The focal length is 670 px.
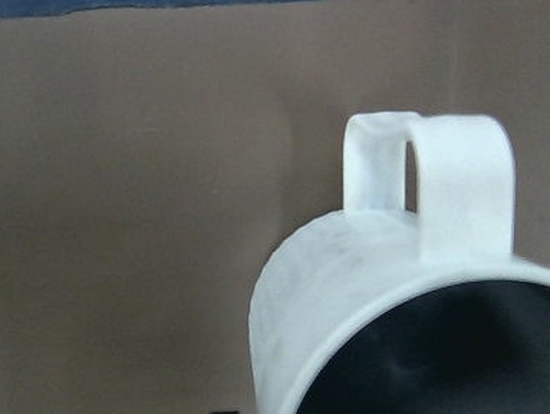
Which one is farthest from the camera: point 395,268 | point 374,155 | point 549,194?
point 549,194

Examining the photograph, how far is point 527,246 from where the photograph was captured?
0.22 metres

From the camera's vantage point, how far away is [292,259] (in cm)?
18.9

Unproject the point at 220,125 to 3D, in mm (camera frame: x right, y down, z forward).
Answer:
(-17, -25, 205)

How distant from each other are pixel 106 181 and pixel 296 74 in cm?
6.7

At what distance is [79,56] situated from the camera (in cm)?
19.7

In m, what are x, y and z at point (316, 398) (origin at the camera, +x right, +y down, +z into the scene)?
(0.014, 0.063, 0.218)

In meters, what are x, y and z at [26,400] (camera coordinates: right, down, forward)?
(-0.082, 0.064, 0.212)

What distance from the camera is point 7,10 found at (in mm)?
193

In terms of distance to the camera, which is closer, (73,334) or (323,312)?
(323,312)

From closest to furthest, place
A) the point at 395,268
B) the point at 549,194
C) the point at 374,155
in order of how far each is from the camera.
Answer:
the point at 395,268
the point at 374,155
the point at 549,194

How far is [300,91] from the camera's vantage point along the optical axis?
0.21 metres

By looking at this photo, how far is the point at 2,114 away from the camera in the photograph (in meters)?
0.20

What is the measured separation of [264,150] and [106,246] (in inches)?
2.29

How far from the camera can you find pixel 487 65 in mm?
211

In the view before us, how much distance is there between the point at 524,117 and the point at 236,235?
96 millimetres

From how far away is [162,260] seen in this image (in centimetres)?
21.0

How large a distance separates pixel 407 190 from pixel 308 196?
30mm

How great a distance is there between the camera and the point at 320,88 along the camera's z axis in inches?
8.14

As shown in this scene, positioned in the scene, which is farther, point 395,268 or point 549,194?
point 549,194

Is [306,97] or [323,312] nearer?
[323,312]

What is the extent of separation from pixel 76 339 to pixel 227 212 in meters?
0.07
